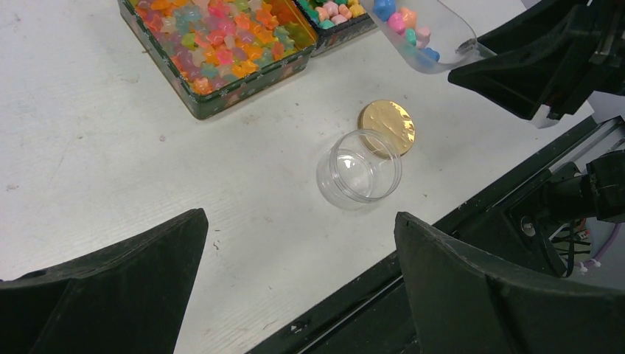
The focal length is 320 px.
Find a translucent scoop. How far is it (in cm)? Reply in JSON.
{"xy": [452, 40], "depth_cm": 28.5}
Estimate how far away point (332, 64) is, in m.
0.45
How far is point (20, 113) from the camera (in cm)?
30.9
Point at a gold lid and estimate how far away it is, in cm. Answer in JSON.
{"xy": [385, 117], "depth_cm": 43.6}
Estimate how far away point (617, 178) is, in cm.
38.7
